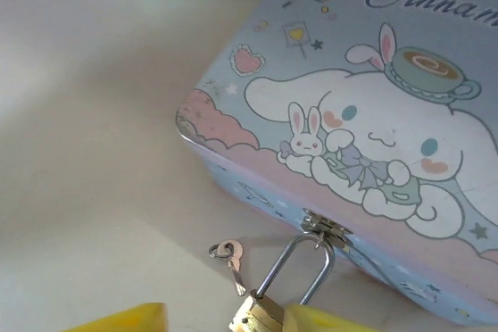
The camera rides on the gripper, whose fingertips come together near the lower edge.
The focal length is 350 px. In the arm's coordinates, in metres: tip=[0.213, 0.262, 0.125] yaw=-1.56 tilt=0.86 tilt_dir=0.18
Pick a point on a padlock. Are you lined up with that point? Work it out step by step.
Padlock: at (257, 323)
Where the gripper would land if it went straight down: (259, 326)
Offset right in the picture ~ -0.001 m
Offset up in the picture ~ 0.002 m
Picture right, in the arm's axes = (cos(yaw), sin(yaw)) = (cos(-1.56), sin(-1.56)) = (0.011, -1.000)
Picture up, in the arm's axes = (-sin(yaw), cos(yaw)) = (1.000, 0.011)
Move = offset right * picture right + offset up * picture up = -0.001 * (0.011, -1.000) + 0.002 * (1.000, 0.011) = (0.002, 0.001) m
Target = tip + move = (0.213, 0.262) + (0.002, 0.001) = (0.215, 0.263) m
Length of the move = sqrt(0.002**2 + 0.001**2) = 0.002 m
Lined up (within 0.02 m)? 0.002 < 0.02, so yes
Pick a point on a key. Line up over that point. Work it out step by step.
Key: at (234, 258)
Where the gripper would land if it went straight down: (259, 326)
Offset right in the picture ~ -0.017 m
Offset up in the picture ~ 0.040 m
Picture right, in the arm's axes = (cos(yaw), sin(yaw)) = (cos(-1.56), sin(-1.56)) = (0.011, -1.000)
Picture up, in the arm's axes = (-sin(yaw), cos(yaw)) = (1.000, 0.011)
Move = offset right * picture right + offset up * picture up = -0.017 * (0.011, -1.000) + 0.040 * (1.000, 0.011) = (0.040, 0.017) m
Target = tip + move = (0.213, 0.262) + (0.040, 0.017) = (0.253, 0.279) m
Length of the move = sqrt(0.040**2 + 0.017**2) = 0.043 m
Lined up before the move (within 0.02 m)? 0.043 >= 0.02, so no
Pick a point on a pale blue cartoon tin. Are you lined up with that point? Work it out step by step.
Pale blue cartoon tin: at (366, 133)
Where the gripper would land if it went straight down: (259, 326)
Offset right in the picture ~ 0.053 m
Offset up in the picture ~ 0.076 m
Picture right, in the arm's axes = (cos(yaw), sin(yaw)) = (cos(-1.56), sin(-1.56)) = (0.011, -1.000)
Picture up, in the arm's axes = (-sin(yaw), cos(yaw)) = (1.000, 0.011)
Move = offset right * picture right + offset up * picture up = 0.053 * (0.011, -1.000) + 0.076 * (1.000, 0.011) = (0.077, -0.052) m
Target = tip + move = (0.213, 0.262) + (0.077, -0.052) = (0.290, 0.210) m
Length of the move = sqrt(0.077**2 + (-0.052)**2) = 0.093 m
Lined up (within 0.02 m)? 0.093 >= 0.02, so no
